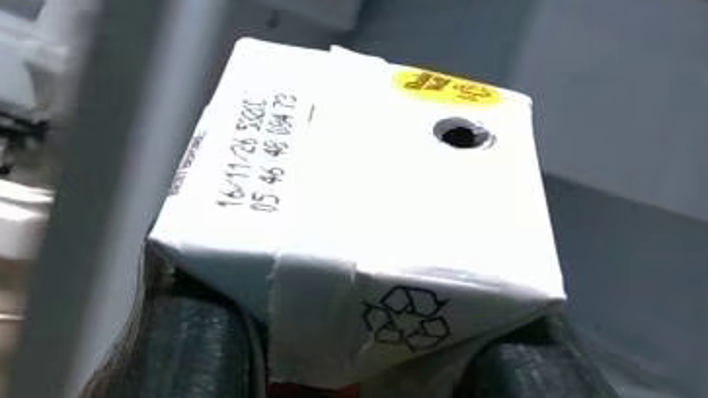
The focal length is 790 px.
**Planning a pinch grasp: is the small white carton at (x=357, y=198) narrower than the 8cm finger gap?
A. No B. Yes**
B

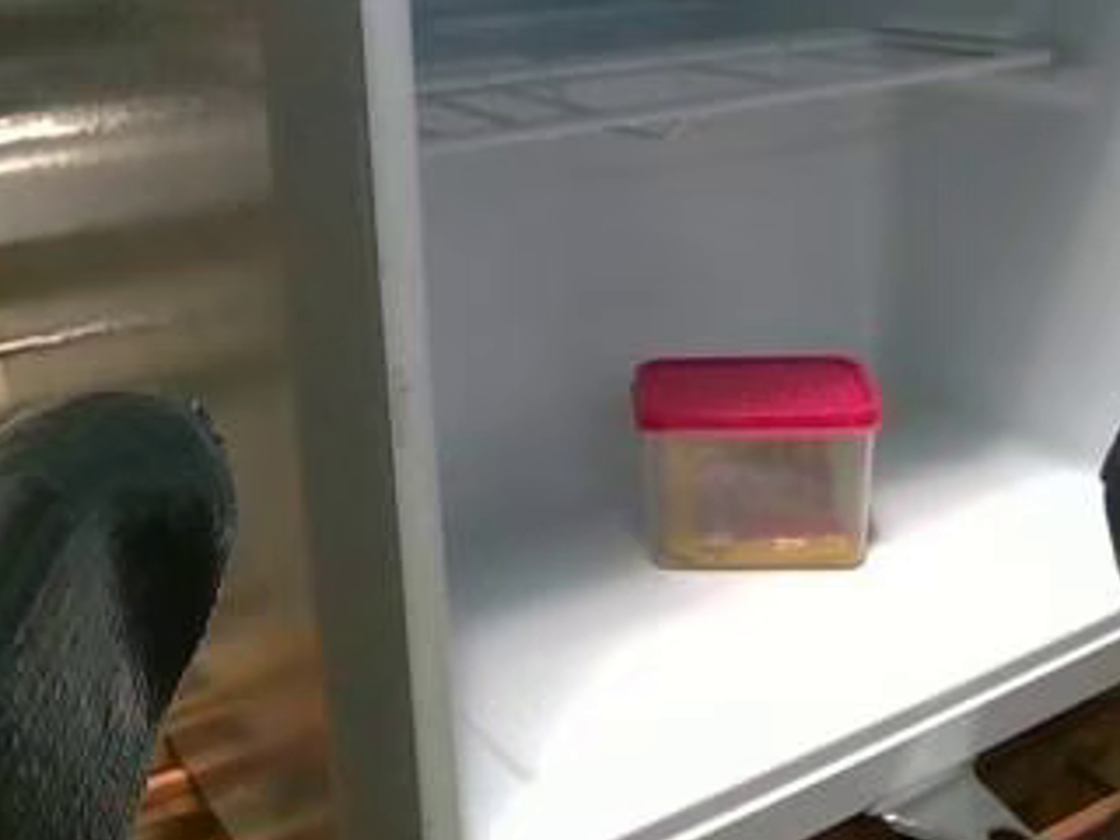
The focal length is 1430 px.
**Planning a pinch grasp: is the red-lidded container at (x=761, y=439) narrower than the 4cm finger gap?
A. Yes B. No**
B

